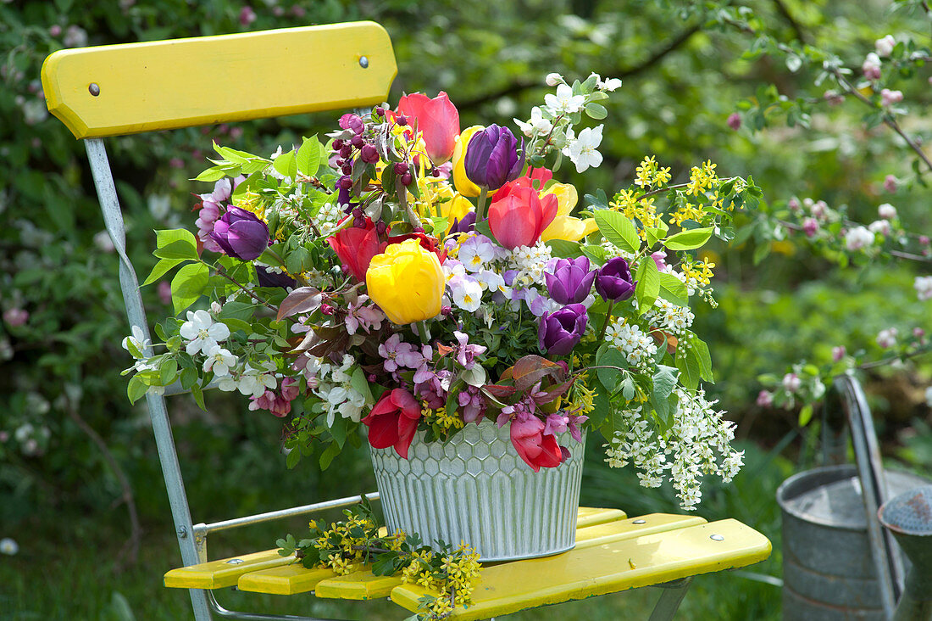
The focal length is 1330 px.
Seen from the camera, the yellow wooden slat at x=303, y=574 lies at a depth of 129cm.
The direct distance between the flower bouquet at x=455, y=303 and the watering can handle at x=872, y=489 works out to 83cm.
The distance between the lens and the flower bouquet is 117cm.
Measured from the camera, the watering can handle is 175cm away.
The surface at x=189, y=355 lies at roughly 120cm from the camera.
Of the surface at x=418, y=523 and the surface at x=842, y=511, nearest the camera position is the surface at x=418, y=523.
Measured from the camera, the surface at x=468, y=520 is 127cm away.
